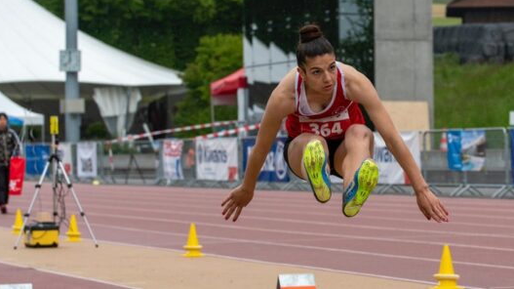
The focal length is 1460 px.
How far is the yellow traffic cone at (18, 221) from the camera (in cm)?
2004.7
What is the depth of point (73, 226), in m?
18.562
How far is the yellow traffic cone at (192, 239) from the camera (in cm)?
1584.4
